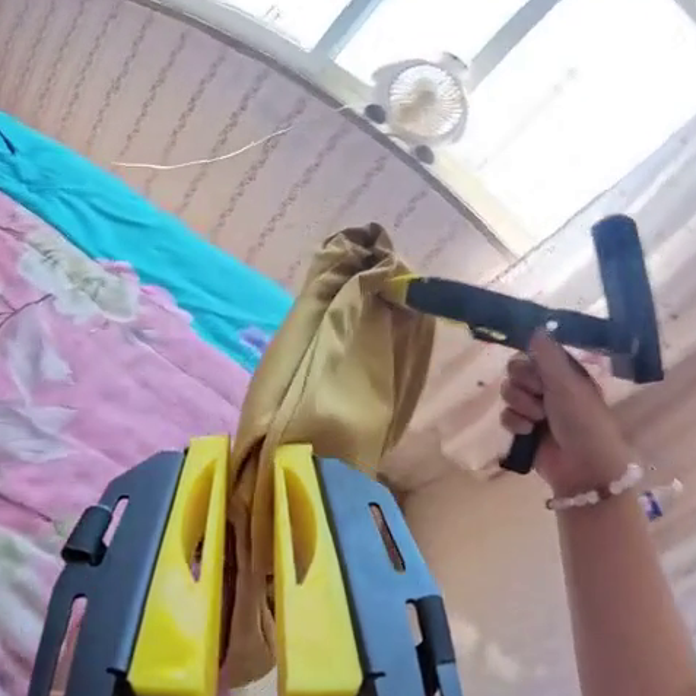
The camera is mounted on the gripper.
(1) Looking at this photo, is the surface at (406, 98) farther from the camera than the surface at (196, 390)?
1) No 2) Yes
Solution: 2
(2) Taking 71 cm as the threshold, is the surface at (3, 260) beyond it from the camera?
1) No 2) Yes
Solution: 1
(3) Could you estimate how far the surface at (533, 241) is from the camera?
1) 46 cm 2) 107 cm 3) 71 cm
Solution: 2
